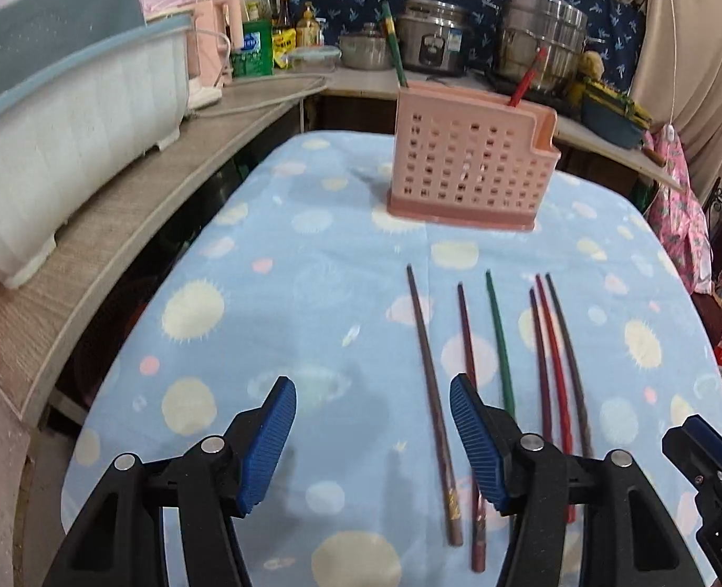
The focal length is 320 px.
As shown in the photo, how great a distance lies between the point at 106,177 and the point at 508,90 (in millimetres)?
959

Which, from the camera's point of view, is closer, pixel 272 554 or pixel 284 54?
pixel 272 554

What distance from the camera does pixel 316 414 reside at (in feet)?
0.689

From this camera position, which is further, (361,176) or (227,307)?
(361,176)

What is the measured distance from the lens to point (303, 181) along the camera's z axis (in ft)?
1.326

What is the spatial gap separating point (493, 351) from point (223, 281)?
0.814 ft

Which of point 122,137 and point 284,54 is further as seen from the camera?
point 284,54

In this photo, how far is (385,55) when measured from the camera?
78.2 centimetres

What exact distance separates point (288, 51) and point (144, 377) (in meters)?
1.055

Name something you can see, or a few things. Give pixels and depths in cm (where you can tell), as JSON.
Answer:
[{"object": "green chopstick", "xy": [394, 44]}, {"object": "red chopstick", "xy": [525, 81], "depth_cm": 26.6}, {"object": "white dish rack", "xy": [55, 133]}, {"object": "wooden counter", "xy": [124, 228], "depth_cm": 24.3}, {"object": "rice cooker", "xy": [431, 39], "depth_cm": 72.1}, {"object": "blue patterned tablecloth", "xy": [276, 291], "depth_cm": 28.0}]

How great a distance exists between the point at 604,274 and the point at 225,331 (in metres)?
0.414

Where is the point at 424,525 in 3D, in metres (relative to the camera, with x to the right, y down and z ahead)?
(0.038, 0.144, 0.160)

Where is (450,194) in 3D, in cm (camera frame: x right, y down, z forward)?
(9.6, -10.8, 32.9)

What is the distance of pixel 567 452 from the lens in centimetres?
18.2

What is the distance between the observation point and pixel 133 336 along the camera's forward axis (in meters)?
0.242

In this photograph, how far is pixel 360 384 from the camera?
0.227 meters

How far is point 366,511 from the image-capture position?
167 mm

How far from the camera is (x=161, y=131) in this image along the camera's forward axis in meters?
0.331
